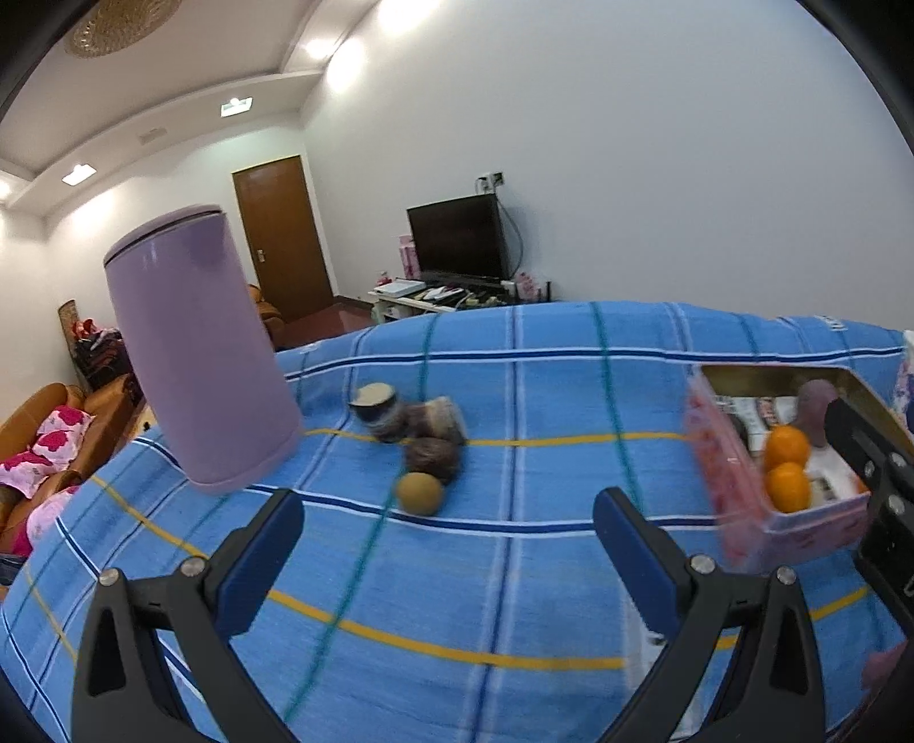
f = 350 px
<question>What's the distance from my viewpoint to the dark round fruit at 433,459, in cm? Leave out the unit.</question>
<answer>22.1</answer>
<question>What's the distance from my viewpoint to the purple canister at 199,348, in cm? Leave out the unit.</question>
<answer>21.3</answer>
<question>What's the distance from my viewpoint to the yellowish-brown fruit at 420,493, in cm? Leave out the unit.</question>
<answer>20.4</answer>
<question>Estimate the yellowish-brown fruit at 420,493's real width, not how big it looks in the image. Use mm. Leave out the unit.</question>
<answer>29</answer>
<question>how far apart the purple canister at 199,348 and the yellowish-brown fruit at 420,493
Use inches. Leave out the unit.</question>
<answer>7.6</answer>
